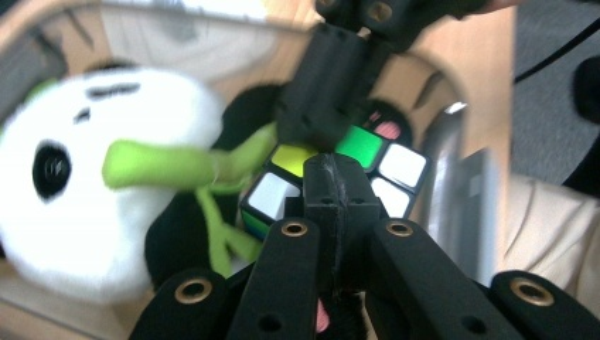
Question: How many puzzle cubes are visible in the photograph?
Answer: One

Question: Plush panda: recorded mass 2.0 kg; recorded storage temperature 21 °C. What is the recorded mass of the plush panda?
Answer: 2.0 kg

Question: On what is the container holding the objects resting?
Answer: A wooden table

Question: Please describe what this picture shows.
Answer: Dark gripper fingers are positioned over a puzzle cube beside a plush panda with green bamboo, inside a container on a wooden table.

Question: What depth would a depth sensor at the camera report for the puzzle cube @ (360, 148)? In inches, please.
Answer: 4.3 inches

